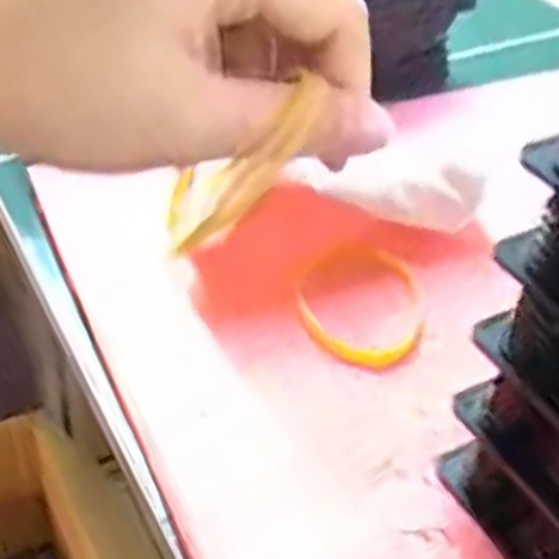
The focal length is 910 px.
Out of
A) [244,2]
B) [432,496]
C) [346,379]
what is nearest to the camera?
[244,2]

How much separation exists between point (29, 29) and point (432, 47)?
1.320 ft

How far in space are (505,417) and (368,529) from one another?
0.204ft

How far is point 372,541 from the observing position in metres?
0.319

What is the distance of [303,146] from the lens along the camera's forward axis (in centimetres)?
24.0

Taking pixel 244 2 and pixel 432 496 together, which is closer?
pixel 244 2

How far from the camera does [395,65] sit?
573 mm

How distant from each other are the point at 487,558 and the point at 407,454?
0.155 feet

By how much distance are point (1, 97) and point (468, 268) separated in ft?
0.800

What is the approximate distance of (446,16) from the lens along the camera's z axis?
565 mm

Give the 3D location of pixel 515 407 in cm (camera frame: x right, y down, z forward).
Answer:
(7.7, 4.2, 30.6)

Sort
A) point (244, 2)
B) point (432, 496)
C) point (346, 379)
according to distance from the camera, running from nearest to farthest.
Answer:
point (244, 2)
point (432, 496)
point (346, 379)

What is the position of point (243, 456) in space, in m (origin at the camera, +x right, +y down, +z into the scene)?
(-0.013, 0.065, 0.333)

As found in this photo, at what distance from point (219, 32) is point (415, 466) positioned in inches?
7.43

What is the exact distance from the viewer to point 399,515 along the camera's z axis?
329 mm

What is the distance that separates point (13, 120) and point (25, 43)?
3.6cm

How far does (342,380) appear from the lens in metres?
0.377

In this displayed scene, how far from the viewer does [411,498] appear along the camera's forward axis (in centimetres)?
33.5

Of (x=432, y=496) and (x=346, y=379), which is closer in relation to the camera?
(x=432, y=496)

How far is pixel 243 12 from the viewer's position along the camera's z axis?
0.743 ft

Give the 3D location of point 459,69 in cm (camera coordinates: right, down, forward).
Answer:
(11.6, -13.6, 60.2)

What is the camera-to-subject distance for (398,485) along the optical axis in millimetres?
339
